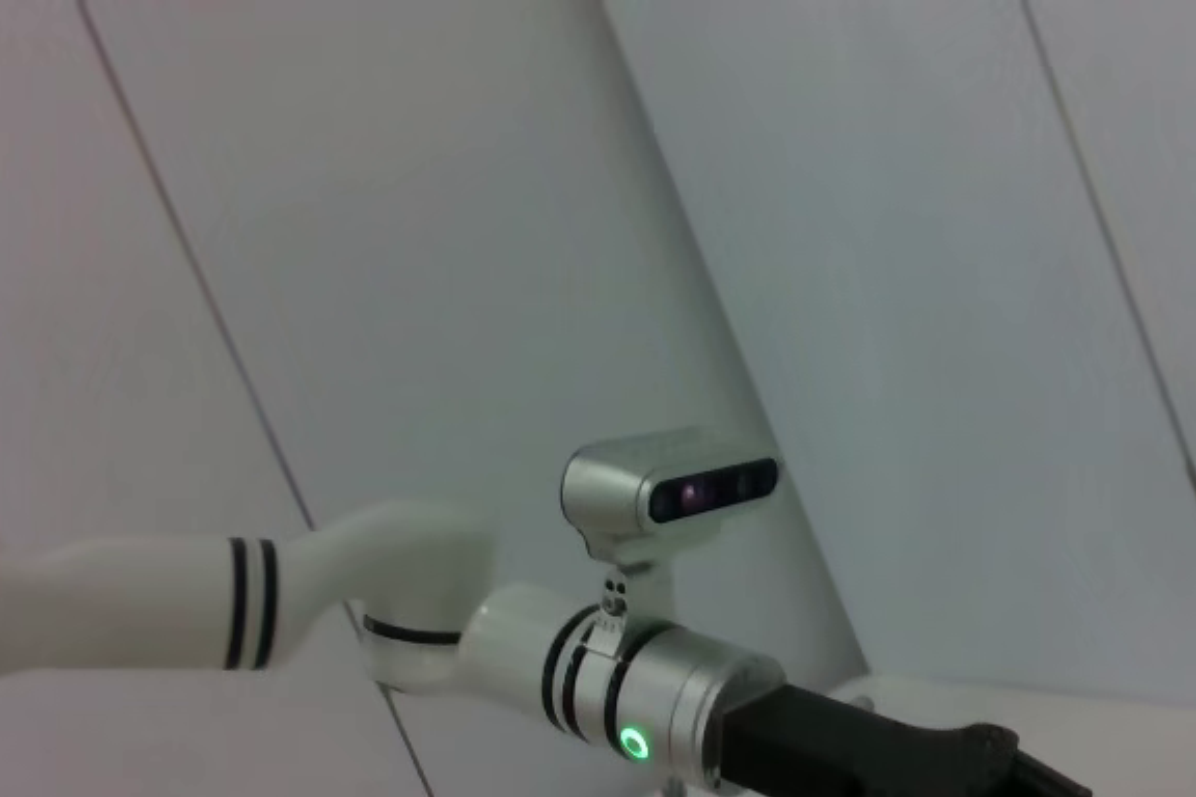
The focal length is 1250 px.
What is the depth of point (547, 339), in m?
1.02
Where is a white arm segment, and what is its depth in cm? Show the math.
Pixel: (102, 602)
Edge pixels: (232, 540), (248, 670)
Size in the image = sqrt((248 - 232)^2 + (670 - 540)^2) = 131 px
Physical size ≈ 6.2 cm
Distance from the camera = focal length * physical size / size in the image = 1250 * 6.2 / 131 = 59.2 cm
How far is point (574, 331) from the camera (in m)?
1.03
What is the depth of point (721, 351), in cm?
108.5
